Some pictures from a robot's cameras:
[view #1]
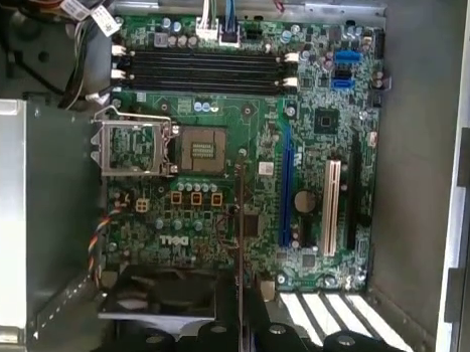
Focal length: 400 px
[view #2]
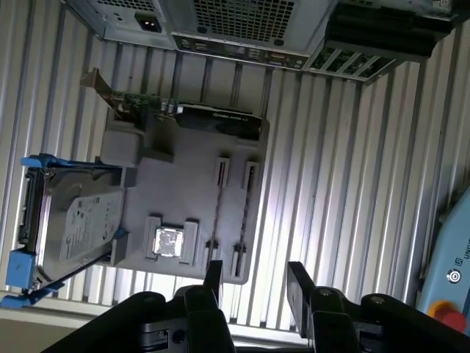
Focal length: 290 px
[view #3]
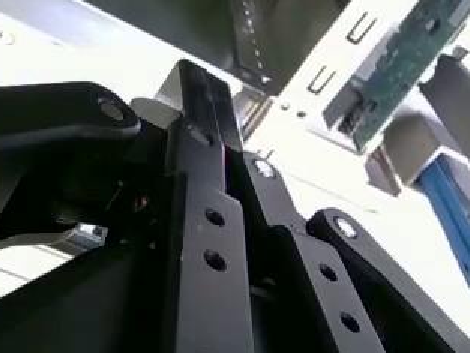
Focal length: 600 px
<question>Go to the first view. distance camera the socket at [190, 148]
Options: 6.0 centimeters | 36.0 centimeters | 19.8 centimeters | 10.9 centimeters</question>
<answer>36.0 centimeters</answer>
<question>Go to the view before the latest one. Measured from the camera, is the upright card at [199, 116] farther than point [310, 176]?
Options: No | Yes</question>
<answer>No</answer>
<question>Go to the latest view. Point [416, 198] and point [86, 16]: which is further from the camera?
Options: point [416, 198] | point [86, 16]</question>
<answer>point [416, 198]</answer>
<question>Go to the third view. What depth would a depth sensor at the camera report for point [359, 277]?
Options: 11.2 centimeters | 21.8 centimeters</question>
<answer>11.2 centimeters</answer>
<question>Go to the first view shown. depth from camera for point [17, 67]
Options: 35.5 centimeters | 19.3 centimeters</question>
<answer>35.5 centimeters</answer>
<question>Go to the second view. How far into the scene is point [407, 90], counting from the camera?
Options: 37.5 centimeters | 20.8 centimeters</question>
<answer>37.5 centimeters</answer>
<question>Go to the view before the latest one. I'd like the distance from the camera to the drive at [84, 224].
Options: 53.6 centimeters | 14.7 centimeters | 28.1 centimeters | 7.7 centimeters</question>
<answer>28.1 centimeters</answer>
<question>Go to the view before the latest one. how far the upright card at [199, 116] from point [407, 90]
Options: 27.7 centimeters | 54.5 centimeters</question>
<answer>27.7 centimeters</answer>
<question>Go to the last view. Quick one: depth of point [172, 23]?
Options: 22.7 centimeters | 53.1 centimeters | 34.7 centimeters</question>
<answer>22.7 centimeters</answer>
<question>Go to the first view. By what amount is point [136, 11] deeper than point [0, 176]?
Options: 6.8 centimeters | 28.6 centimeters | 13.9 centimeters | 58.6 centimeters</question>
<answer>13.9 centimeters</answer>
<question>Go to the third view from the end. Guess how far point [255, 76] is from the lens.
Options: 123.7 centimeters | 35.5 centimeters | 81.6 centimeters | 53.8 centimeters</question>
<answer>35.5 centimeters</answer>
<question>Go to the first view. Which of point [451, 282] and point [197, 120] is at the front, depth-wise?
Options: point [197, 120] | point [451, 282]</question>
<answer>point [451, 282]</answer>
